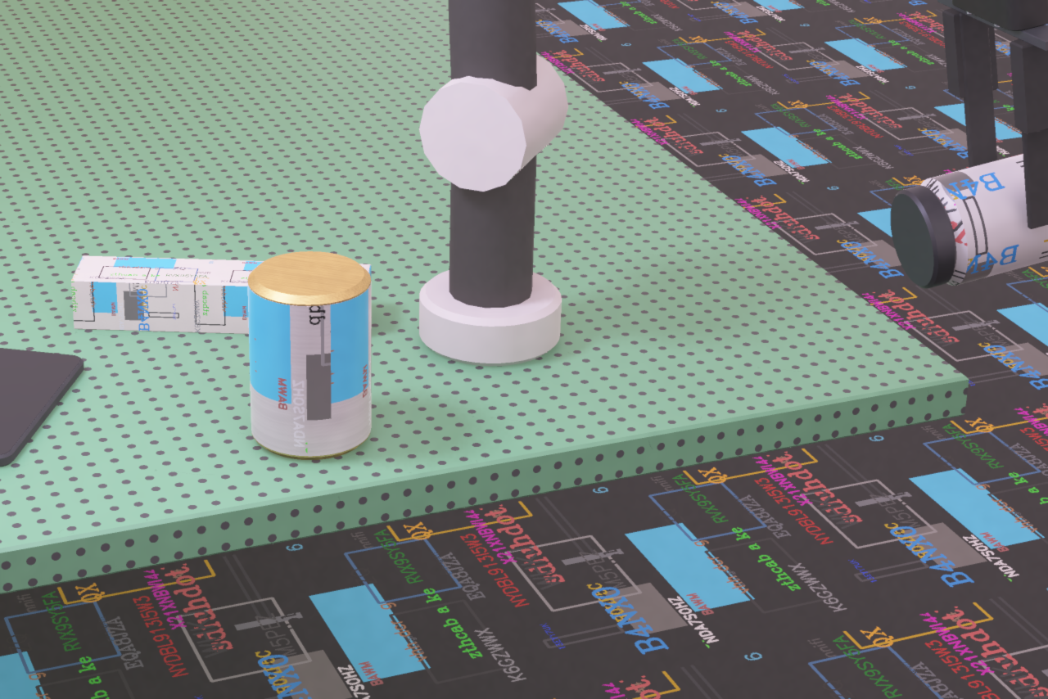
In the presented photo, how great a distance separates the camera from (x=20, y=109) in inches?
76.12

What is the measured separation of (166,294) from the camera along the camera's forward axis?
153.4 centimetres

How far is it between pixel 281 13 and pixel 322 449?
0.905 meters

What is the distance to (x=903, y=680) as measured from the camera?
7.835 ft

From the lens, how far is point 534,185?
149.8cm

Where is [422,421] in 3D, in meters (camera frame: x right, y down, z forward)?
(-0.064, 0.046, 1.440)

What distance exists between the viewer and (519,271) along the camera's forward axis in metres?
1.510

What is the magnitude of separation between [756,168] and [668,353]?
7.282ft

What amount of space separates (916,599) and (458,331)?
1.172 metres

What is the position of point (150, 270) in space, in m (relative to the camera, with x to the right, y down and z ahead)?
(-0.254, -0.054, 1.548)

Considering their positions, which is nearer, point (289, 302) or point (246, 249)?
point (289, 302)

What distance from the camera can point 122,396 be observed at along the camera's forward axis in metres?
1.459

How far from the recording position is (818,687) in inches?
93.35

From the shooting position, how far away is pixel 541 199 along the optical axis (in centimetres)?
178.4

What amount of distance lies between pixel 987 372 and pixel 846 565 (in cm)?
57.2

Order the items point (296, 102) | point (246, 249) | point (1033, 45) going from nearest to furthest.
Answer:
point (1033, 45)
point (246, 249)
point (296, 102)

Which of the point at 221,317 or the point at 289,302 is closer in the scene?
the point at 289,302
